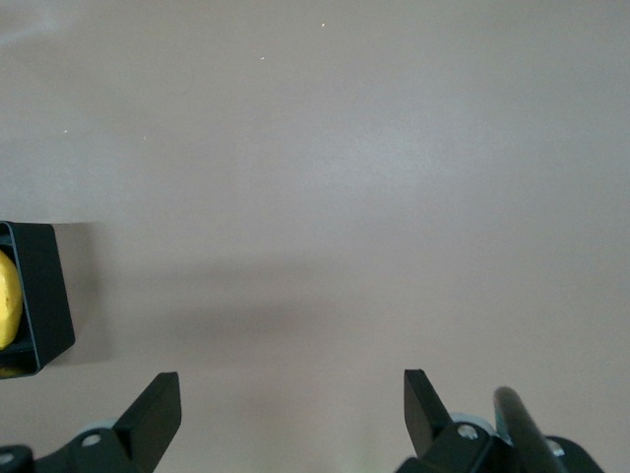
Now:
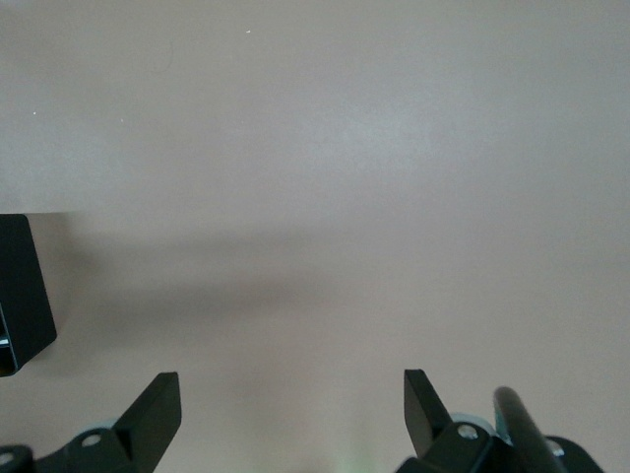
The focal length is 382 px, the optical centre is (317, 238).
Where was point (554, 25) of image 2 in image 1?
[544, 51]
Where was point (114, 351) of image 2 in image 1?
[129, 356]
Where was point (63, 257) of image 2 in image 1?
[84, 265]
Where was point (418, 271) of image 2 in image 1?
[421, 280]
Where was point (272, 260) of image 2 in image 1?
[281, 269]
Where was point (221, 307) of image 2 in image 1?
[232, 314]
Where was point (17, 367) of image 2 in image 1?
[39, 367]
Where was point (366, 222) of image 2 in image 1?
[371, 233]
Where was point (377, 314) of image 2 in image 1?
[381, 322]
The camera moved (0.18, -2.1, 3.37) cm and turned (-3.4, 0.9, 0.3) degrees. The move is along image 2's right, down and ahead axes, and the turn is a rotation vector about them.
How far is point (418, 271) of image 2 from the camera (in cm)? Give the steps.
Same point in image 1: (421, 280)
Lens distortion: small
Corrected for the turn = (421, 280) rotated by (3.4, -0.9, -0.3) degrees = (414, 257)
Shift in y = 257 − 271 = -14 px
Pixels from centre = 257 − 238 = 19 px
Depth = (focal length × move down − pixels from centre × move ahead) ÷ shift = (382 × (-2.1) − 19 × 3.37) ÷ (-14) = (-802.2 − 64.03) ÷ (-14) = -866.23 ÷ (-14) = 61.9 cm
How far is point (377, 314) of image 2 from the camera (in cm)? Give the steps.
Same point in image 1: (381, 322)
Lens distortion: small
Corrected for the turn = (381, 322) rotated by (3.4, -0.9, -0.3) degrees = (375, 298)
Shift in y = 298 − 314 = -16 px
Pixels from centre = 298 − 238 = 60 px
Depth = (focal length × move down − pixels from centre × move ahead) ÷ shift = (382 × (-2.1) − 60 × 3.37) ÷ (-16) = (-802.2 − 202.2) ÷ (-16) = -1004.4 ÷ (-16) = 62.8 cm
